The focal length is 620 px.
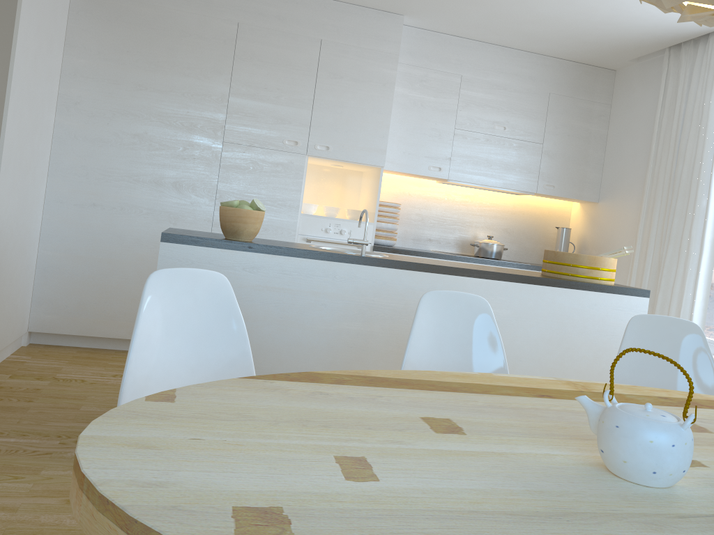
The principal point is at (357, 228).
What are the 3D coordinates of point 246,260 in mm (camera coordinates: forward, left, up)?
(2655, 476, -136)

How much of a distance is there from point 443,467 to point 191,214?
3.65 m

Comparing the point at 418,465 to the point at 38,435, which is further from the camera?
the point at 38,435

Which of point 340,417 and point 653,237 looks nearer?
point 340,417

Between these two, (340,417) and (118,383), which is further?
(118,383)

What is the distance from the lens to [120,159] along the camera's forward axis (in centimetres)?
421

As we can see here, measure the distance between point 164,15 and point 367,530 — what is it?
4177mm

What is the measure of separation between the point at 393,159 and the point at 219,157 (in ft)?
4.46

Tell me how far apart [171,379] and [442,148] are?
12.0ft

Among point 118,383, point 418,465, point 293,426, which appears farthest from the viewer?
point 118,383

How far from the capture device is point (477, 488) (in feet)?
2.94

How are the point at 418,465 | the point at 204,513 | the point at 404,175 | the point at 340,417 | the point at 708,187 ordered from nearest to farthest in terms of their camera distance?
the point at 204,513
the point at 418,465
the point at 340,417
the point at 708,187
the point at 404,175

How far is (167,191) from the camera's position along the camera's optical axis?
14.1 feet

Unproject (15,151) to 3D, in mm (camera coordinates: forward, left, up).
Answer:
(3376, 1867, 422)

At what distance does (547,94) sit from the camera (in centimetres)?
518

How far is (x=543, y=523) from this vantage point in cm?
81

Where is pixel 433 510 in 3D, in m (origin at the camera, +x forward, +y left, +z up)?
(0.81, -0.10, -0.37)

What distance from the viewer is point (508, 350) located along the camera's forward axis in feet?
9.74

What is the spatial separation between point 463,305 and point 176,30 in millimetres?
3129

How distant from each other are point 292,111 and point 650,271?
2.85m

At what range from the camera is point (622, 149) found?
16.8 ft

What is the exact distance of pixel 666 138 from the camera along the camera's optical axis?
453cm

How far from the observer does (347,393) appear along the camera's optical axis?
1.31 meters
